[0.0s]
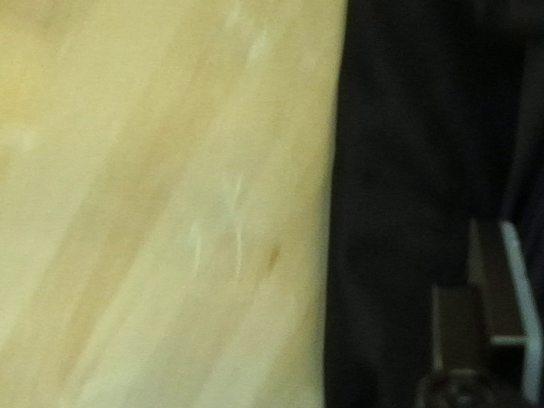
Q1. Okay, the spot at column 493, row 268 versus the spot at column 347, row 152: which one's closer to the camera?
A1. The spot at column 493, row 268

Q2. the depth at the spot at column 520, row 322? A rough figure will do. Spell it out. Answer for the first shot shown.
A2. Eleven centimetres

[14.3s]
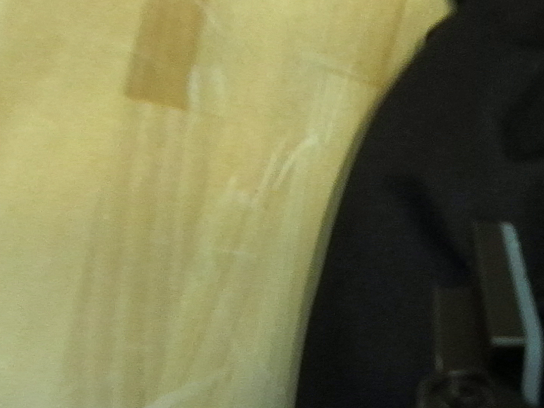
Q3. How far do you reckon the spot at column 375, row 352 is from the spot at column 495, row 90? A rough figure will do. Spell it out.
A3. Nine centimetres

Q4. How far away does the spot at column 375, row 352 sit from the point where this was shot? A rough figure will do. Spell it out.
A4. Twenty-four centimetres

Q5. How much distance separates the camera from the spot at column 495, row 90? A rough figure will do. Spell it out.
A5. Twenty-four centimetres

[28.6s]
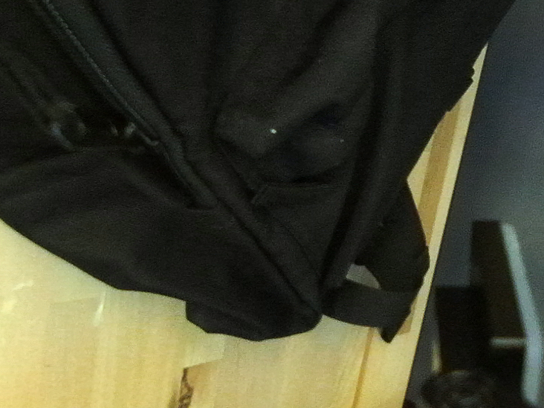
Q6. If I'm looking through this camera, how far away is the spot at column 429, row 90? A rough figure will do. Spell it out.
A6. Forty-two centimetres

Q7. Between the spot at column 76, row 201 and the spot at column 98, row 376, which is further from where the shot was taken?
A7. The spot at column 98, row 376

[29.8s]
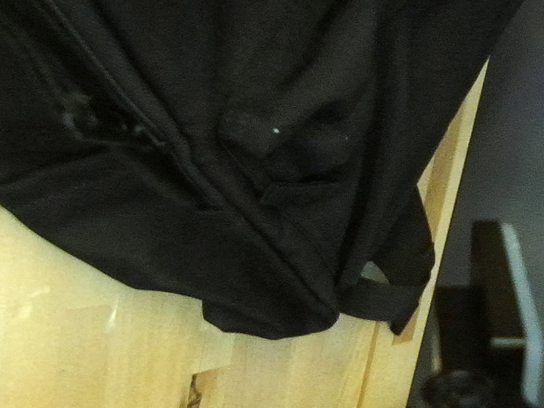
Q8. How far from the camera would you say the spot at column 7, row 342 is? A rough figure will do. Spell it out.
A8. Thirty-eight centimetres

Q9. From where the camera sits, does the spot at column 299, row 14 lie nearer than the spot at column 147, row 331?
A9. Yes

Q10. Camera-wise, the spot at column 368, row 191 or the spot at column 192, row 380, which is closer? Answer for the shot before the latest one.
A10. The spot at column 368, row 191

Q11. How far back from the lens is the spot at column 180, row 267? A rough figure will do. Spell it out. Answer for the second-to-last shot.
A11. Thirty-five centimetres

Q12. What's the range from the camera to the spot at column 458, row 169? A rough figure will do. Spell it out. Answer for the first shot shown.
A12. Thirty-two centimetres

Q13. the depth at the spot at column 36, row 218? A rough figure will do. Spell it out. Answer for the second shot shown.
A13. Eighteen centimetres

